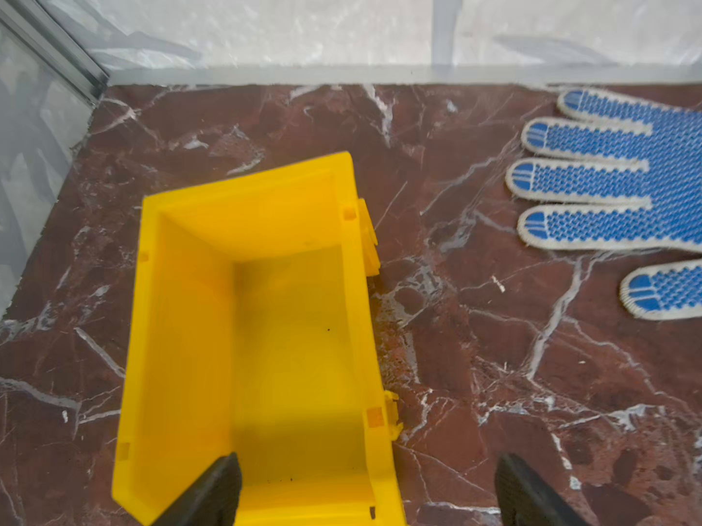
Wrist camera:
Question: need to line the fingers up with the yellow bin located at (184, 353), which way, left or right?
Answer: Left.

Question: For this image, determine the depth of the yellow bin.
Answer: 7.4 in.

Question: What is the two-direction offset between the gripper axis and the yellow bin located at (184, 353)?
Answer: Left by 4.1 in, down by 1.1 in.

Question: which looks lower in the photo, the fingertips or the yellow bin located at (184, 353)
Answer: The fingertips.

